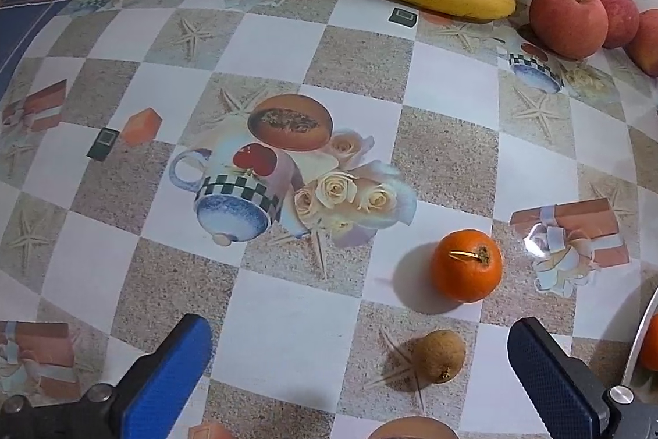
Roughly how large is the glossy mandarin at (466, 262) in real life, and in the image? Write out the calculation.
Actual span ≈ 3.5 cm
Opposite edges: (466, 229), (466, 303)
Apparent span = 303 − 229 = 74 px
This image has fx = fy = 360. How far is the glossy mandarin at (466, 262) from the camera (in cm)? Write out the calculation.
Depth = focal length × actual span / apparent span = 360 × 3.5 / 74 = 17.0 cm
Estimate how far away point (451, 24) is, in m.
0.25
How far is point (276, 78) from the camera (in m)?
0.22
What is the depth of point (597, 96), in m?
0.24
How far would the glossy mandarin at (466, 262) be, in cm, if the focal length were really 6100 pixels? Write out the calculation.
Depth = focal length × actual span / apparent span = 6100 × 3.5 / 74 = 288.5 cm
